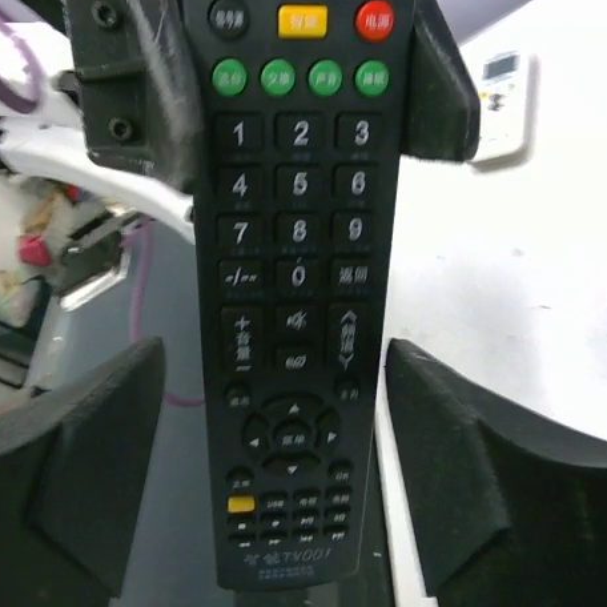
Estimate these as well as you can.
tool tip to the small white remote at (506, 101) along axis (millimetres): 333
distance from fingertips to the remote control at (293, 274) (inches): 1.2
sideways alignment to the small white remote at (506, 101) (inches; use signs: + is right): 7.8
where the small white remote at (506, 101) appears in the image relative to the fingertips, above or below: above
